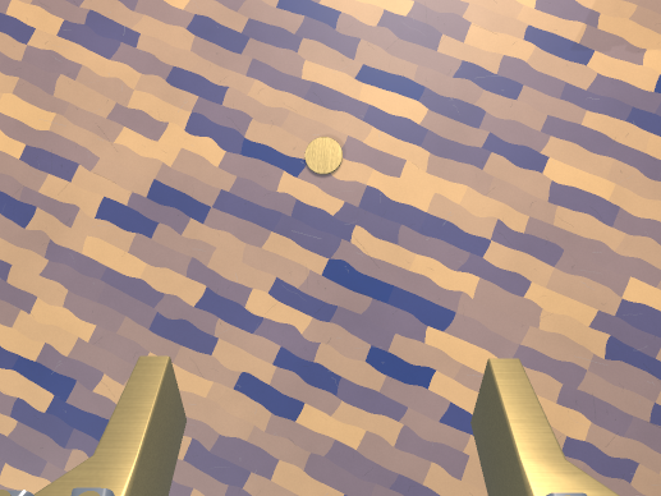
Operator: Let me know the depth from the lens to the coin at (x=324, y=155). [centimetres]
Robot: Approximately 28.9 cm.
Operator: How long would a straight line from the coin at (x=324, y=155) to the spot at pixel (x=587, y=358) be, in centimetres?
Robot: About 16.9 cm.
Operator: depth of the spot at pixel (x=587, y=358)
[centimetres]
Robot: 27.2 cm or so.
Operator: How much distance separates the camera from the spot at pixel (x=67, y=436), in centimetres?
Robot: 28.1 cm or so.
